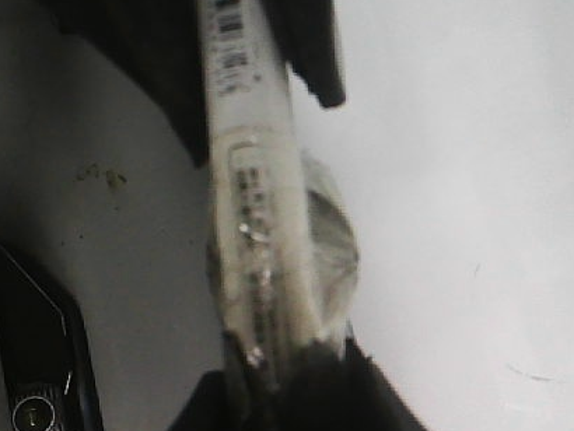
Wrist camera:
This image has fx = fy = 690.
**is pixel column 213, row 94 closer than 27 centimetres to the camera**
Yes

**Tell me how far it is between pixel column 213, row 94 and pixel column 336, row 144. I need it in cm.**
Approx. 32.3 centimetres

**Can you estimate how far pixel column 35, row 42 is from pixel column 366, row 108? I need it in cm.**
Approx. 92.8 centimetres

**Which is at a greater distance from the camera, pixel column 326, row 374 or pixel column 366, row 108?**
Pixel column 366, row 108

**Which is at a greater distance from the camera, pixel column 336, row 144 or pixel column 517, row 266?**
Pixel column 336, row 144

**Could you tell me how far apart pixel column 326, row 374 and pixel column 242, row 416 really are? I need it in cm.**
Approx. 1.6 centimetres

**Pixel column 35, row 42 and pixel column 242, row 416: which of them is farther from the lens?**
Pixel column 35, row 42

